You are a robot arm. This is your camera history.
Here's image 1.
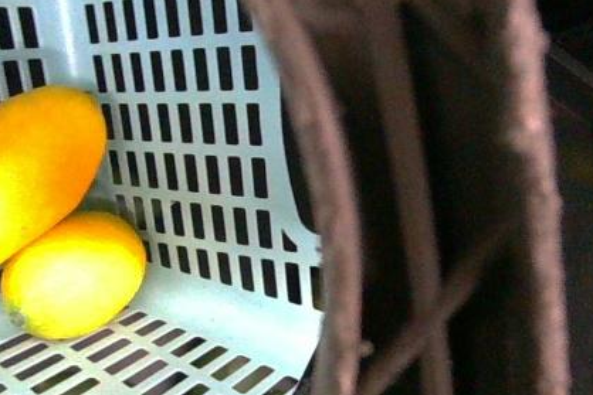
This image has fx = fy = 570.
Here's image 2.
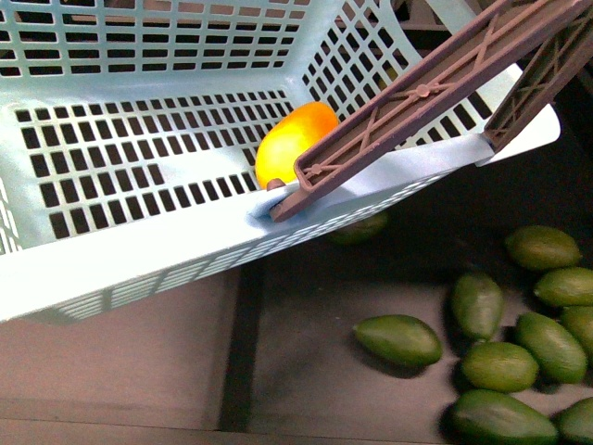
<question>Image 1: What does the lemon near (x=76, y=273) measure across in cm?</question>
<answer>around 7.0 cm</answer>
